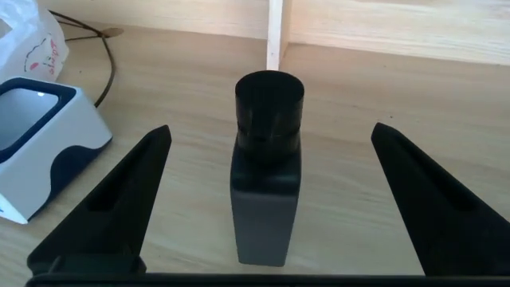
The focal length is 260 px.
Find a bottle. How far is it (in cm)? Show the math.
Position in the image: (268, 198)
Endpoints: (231, 166), (300, 170)
Span in pixels = √((300 - 231)² + (170 - 166)²) = 69 px
Physical span ≈ 3.3 cm
Distance from the camera = focal length × physical span / span in pixels = 260 × 3.3 / 69 = 12.4 cm
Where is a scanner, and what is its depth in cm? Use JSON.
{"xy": [33, 151], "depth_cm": 20.8}
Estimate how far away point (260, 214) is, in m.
0.14
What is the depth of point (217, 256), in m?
0.21
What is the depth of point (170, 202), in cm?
23.9
